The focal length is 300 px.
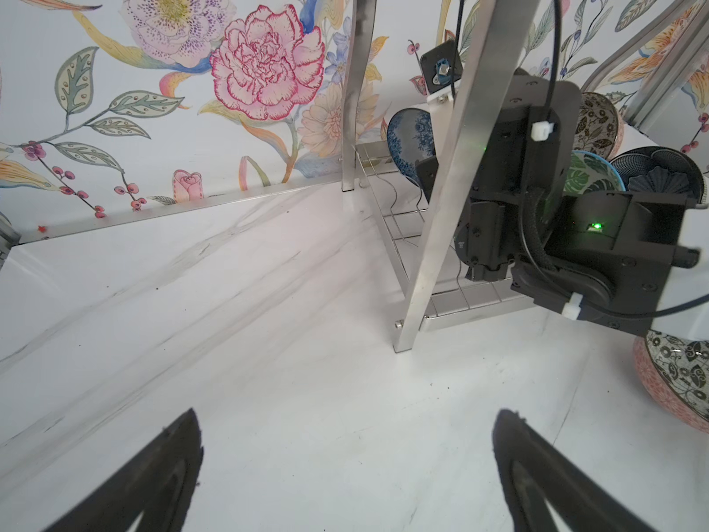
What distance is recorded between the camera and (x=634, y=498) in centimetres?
27.4

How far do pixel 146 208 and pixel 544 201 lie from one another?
0.56 meters

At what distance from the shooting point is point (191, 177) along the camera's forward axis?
479mm

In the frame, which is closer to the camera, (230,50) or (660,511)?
(660,511)

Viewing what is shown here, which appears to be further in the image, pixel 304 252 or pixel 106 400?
pixel 304 252

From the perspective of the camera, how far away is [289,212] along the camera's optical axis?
46.5 cm

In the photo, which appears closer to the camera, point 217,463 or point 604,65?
point 217,463

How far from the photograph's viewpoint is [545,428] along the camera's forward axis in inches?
11.97

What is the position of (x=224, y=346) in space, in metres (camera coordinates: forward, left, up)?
(0.343, 0.150, -0.086)

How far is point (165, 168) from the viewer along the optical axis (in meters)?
0.46

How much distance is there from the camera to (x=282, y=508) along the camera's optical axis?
26.4 cm

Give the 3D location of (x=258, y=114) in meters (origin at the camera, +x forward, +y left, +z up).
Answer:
(0.443, 0.146, 0.214)

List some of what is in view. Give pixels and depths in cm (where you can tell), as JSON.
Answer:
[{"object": "green leaf bowl", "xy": [590, 174], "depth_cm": 34.2}, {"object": "blue floral bowl", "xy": [410, 142]}, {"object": "dark navy bowl", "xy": [658, 176], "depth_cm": 37.9}]

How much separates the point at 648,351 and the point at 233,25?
22.01 inches

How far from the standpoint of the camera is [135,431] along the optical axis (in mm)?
293

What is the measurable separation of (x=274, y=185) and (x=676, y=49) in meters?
0.79

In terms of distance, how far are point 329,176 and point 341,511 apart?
1.460ft

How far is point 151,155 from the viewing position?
437mm
